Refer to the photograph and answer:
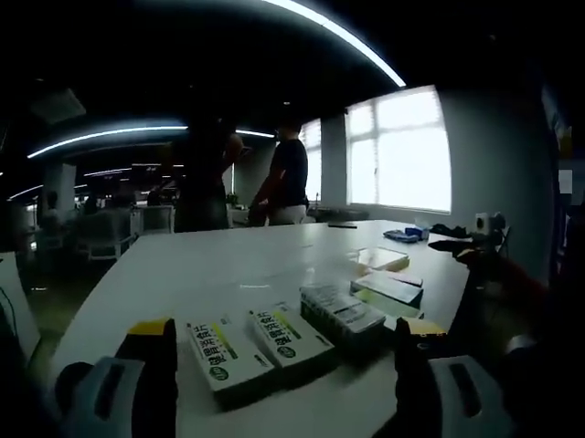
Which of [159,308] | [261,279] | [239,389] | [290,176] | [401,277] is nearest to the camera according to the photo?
[239,389]

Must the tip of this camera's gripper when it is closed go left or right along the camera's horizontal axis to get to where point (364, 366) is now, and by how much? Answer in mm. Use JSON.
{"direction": "right", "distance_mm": 86}

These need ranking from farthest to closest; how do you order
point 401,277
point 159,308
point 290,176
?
point 290,176, point 401,277, point 159,308

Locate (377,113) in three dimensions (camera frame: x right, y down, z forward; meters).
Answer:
(1.286, -1.726, 2.276)

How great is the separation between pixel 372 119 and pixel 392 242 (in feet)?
8.071

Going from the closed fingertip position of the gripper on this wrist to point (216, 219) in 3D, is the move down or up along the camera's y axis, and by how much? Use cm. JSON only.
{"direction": "up", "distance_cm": 11.8}

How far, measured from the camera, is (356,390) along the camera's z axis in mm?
139

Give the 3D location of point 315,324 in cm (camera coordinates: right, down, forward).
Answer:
(3.2, 12.2, 22.8)

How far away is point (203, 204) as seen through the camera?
1.157m

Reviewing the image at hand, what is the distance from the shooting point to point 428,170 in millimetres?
1818

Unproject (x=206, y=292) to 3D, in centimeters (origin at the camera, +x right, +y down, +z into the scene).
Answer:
(-17.3, 12.8, 35.2)

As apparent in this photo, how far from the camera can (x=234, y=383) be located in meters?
0.117

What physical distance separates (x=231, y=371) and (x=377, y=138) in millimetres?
2975

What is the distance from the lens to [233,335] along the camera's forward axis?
184 mm

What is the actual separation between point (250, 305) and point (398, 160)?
2603mm

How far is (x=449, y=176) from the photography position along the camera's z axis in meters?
1.584

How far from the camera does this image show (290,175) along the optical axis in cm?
152.2

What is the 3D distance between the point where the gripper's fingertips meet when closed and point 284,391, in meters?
0.113

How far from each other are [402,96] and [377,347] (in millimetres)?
2949

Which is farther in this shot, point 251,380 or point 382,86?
point 382,86

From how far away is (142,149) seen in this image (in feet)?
10.618

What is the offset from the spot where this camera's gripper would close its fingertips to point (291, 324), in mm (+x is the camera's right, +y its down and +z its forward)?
(2, 63, 88)

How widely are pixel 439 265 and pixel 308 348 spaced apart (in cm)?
52.6

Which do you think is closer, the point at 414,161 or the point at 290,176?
the point at 290,176

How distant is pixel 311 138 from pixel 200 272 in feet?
12.134

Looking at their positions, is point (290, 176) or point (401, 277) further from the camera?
point (290, 176)

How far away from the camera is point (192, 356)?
17.8 cm
